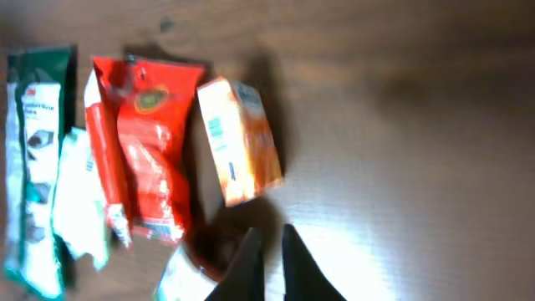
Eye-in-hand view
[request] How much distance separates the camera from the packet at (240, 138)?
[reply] 0.164m.
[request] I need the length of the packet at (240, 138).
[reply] 0.074m.
